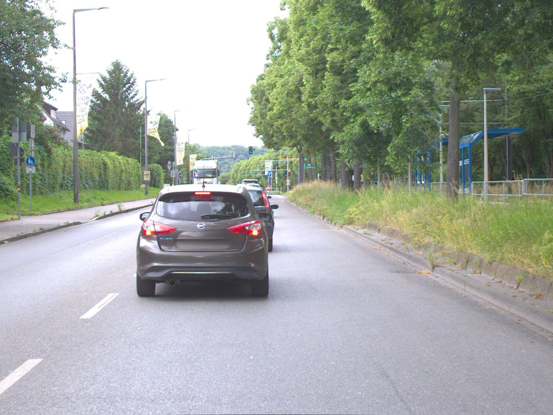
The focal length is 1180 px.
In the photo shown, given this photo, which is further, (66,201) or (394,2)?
(66,201)

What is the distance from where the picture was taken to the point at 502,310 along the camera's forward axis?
15.0 metres

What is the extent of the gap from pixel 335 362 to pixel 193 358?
126 centimetres

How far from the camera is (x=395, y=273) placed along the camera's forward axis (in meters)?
20.8

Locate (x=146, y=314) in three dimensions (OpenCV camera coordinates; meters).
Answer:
(-1.56, 1.27, 14.17)

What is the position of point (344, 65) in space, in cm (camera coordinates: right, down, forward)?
(308, -642, 5384)

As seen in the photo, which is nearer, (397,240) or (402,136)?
(397,240)

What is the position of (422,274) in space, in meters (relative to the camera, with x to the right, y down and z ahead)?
(2.61, 1.19, 21.22)

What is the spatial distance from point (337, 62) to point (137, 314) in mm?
43662

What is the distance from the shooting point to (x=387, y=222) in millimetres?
34283

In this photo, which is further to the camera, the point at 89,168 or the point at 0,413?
the point at 89,168

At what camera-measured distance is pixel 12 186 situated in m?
54.6

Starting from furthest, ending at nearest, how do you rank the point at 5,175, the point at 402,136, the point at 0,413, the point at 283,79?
the point at 283,79
the point at 5,175
the point at 402,136
the point at 0,413

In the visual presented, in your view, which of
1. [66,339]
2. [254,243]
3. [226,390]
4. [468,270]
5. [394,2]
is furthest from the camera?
[394,2]

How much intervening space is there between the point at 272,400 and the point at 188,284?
6849 millimetres

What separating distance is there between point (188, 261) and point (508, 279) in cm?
493

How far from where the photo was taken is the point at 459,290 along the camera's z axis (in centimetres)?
1783

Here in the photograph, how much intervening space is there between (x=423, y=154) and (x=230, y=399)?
101 feet

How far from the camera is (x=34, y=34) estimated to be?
4026cm

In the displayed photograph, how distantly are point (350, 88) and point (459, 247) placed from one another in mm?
34814

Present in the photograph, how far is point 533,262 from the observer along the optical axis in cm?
1558

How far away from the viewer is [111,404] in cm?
830

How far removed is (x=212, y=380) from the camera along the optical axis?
368 inches
